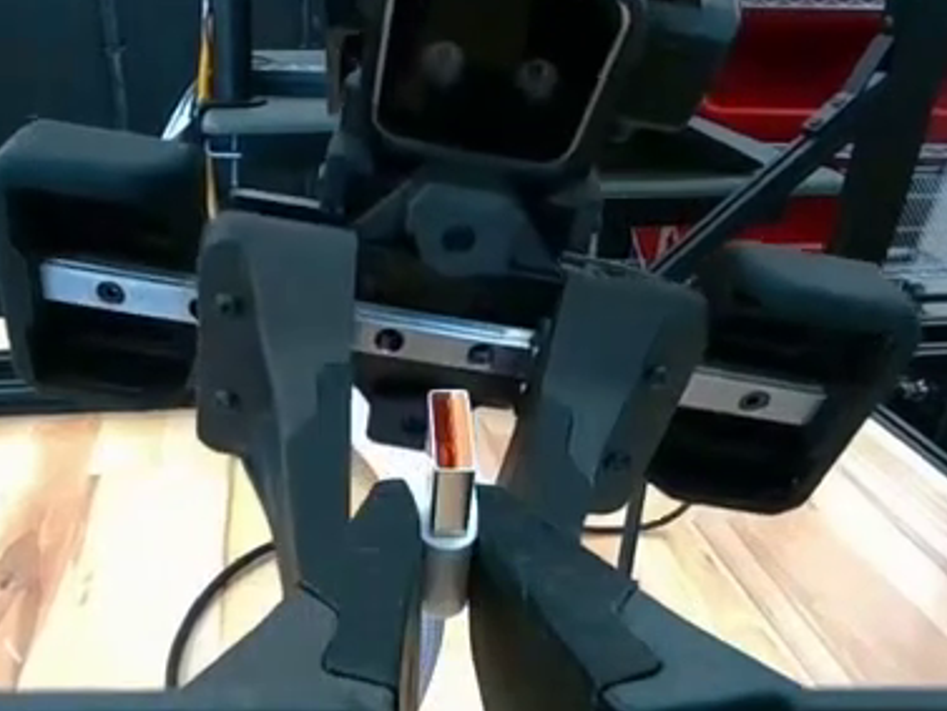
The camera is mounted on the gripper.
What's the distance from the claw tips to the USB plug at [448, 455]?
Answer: 0.5 inches
